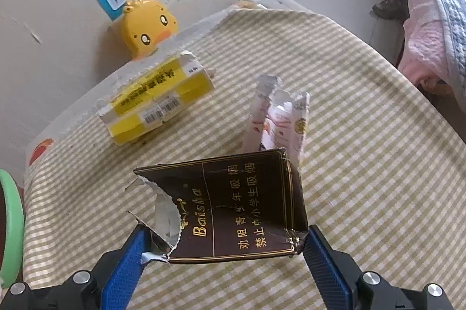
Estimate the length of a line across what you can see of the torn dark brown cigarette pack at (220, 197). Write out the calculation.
True size ≈ 4.6 cm
Opposite edges: (215, 157), (229, 261)
Size in the image = √((229 − 215)² + (261 − 157)²) = 105 px
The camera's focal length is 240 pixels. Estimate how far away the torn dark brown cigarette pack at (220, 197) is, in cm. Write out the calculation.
Depth = focal length × true size ÷ size in the image = 240 × 4.6 ÷ 105 = 10.5 cm
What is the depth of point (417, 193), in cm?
17.4
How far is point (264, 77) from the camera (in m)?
0.219
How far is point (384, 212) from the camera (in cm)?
17.8
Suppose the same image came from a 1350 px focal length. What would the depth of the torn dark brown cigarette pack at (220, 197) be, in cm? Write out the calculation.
Depth = focal length × true size ÷ size in the image = 1350 × 4.6 ÷ 105 = 59.1 cm
